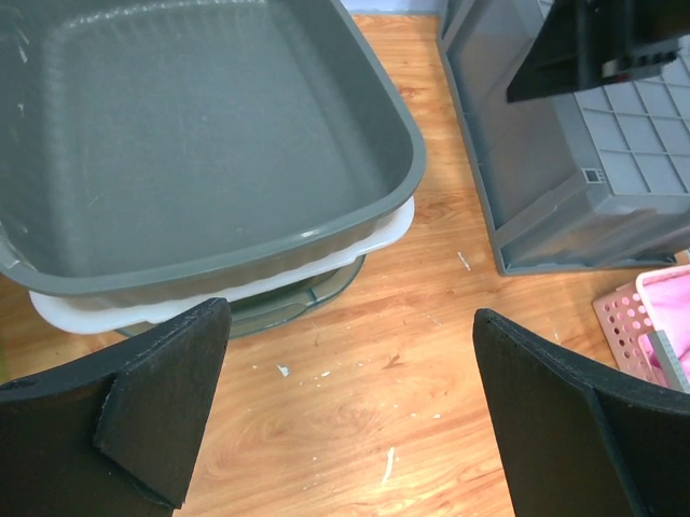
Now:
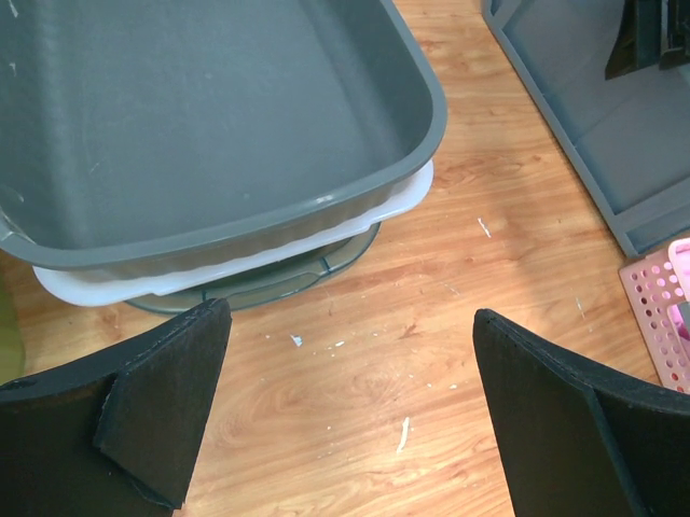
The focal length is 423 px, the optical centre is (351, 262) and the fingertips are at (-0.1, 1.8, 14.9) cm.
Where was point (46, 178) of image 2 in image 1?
[47, 211]
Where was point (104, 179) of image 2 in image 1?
[102, 212]
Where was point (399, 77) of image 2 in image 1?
[382, 122]
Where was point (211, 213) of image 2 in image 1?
[205, 245]
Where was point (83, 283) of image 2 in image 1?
[79, 311]
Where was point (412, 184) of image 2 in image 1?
[395, 220]
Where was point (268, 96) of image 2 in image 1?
[261, 137]
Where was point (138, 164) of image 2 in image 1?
[136, 198]
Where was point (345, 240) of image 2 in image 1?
[332, 272]
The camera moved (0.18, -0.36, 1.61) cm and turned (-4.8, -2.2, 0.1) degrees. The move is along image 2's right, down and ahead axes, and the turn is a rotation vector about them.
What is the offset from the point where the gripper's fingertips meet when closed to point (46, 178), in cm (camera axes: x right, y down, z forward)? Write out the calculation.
Same point in image 1: (47, 211)
Lens distortion: small
Corrected for the turn = (47, 211) rotated by (4.8, 2.2, -0.1) degrees = (67, 177)
Parallax in x = 67 - 46 = 21 px
Pixels from centre = 67 - 351 = -284 px
Depth = (focal length * move right - pixels from centre * move ahead) / parallax = (423 * 0.18 - (-284) * 1.61) / 21 = (76.14 - (-457.24)) / 21 = 533.38 / 21 = 25.4 cm
Right of the camera: about -18.6 cm
Down from the camera: about -5.1 cm
Offset = (right, down, depth) - fingertips = (-18.6, -5.1, 25.4) - (-0.1, 1.8, 14.9) = (-18.5, -6.9, 10.5) cm
If I closed now, would that point be between the fingertips? no
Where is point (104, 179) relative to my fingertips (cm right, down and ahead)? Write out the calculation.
Same point in image 1: (102, 212)
Lens distortion: small
Corrected for the turn = (102, 212) rotated by (4.8, 2.2, -0.1) degrees = (120, 178)
Parallax in x = 120 - 104 = 16 px
Pixels from centre = 120 - 351 = -231 px
Depth = (focal length * move right - pixels from centre * move ahead) / parallax = (423 * 0.18 - (-231) * 1.61) / 16 = (76.14 - (-371.91)) / 16 = 448.05 / 16 = 28.0 cm
Right of the camera: about -16.6 cm
Down from the camera: about -5.6 cm
Offset = (right, down, depth) - fingertips = (-16.6, -5.6, 28.0) - (-0.1, 1.8, 14.9) = (-16.5, -7.4, 13.1) cm
If I closed now, would that point be between the fingertips? no
